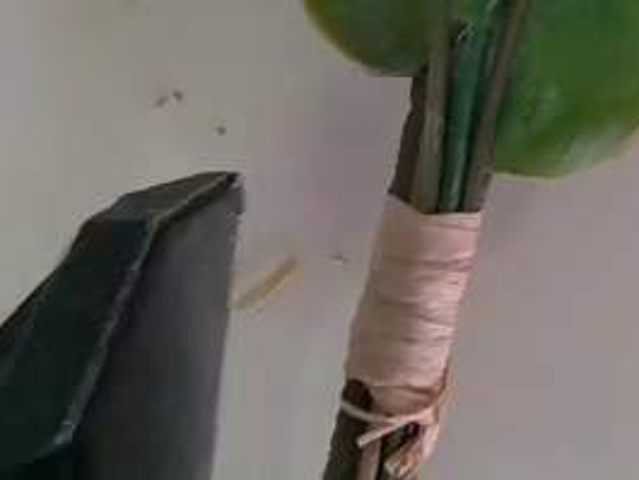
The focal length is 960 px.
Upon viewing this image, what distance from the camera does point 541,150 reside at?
0.388 ft

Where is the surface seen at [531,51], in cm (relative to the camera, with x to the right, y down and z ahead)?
(2.6, -2.3, 11.6)

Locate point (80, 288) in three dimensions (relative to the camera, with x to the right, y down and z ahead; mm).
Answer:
(-17, 3, 73)

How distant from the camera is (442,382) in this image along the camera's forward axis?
126mm

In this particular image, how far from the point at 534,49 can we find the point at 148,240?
0.060 m

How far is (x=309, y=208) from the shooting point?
143mm

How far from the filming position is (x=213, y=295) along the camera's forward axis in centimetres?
10.2

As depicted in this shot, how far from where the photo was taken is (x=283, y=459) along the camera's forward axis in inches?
5.53

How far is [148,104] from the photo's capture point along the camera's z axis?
147 mm

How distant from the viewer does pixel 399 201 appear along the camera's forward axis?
0.124 meters

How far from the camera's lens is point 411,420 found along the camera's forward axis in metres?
0.124

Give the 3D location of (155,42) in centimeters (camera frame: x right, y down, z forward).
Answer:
(-2.5, -3.0, 14.7)

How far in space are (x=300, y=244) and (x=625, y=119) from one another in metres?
0.051

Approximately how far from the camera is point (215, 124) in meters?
0.146

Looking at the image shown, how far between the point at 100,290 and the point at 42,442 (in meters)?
0.013

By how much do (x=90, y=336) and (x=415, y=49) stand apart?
0.065m
